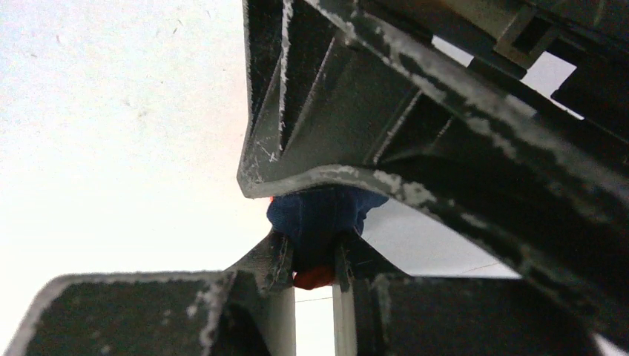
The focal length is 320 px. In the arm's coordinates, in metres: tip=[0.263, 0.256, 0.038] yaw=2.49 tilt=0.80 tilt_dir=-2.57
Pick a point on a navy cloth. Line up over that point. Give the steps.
Navy cloth: at (311, 214)
Where the gripper would land: (300, 204)
Gap right in the picture ≈ -0.015 m (measured in the arm's xy plane; from this camera angle, the point appears right of the landing spot)
Gap up in the picture ≈ 0.011 m (measured in the arm's xy plane; from this camera angle, the point appears below the landing spot)
Picture right, in the arm's axes = (cos(yaw), sin(yaw)) = (cos(2.49), sin(2.49)) = (-0.795, 0.606)
Picture up, in the arm's axes = (-sin(yaw), cos(yaw)) = (-0.606, -0.795)
Move = gap right · picture right + gap up · picture up = -0.015 · (-0.795, 0.606) + 0.011 · (-0.606, -0.795) = (0.005, -0.018) m
New position = tip + move = (0.263, 0.256) + (0.005, -0.018) = (0.268, 0.238) m
Distance to move = √(0.005² + (-0.018)²) = 0.019 m
Lined up to begin with (within 0.02 m)? 0.019 < 0.02, so yes
